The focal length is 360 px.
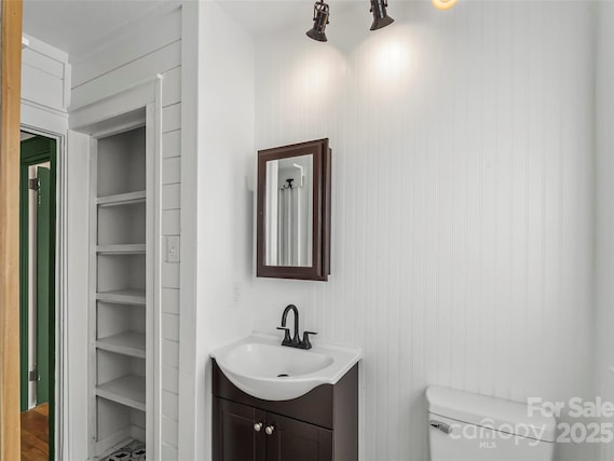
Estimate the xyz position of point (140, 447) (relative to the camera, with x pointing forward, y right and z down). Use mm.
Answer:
(2464, -1145, 1492)

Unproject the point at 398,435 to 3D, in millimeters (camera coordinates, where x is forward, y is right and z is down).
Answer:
(1756, 435, 978)

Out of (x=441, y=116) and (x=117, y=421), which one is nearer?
(x=441, y=116)

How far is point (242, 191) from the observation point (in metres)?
2.07

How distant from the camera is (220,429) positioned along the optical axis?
1791 mm

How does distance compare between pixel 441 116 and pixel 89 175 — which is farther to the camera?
pixel 89 175

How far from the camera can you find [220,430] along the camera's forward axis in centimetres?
179

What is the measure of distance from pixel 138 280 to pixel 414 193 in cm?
205

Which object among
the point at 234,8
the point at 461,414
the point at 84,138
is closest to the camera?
the point at 461,414

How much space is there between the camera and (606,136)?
134 cm

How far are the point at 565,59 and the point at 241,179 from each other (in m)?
1.57

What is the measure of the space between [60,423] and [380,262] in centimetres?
216

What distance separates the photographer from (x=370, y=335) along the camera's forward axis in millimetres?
1828

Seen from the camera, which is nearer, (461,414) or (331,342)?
(461,414)

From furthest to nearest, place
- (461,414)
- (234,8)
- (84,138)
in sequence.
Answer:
(84,138), (234,8), (461,414)

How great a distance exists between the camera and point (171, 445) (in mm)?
1841

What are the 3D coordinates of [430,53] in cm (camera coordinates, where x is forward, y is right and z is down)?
(174, 58, -83)

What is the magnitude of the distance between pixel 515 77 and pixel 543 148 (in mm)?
328

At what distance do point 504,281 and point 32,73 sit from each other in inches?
108

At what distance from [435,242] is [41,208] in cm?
287

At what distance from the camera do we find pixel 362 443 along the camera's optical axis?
1.83 metres

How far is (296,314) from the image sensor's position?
6.26 feet

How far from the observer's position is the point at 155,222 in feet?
6.26
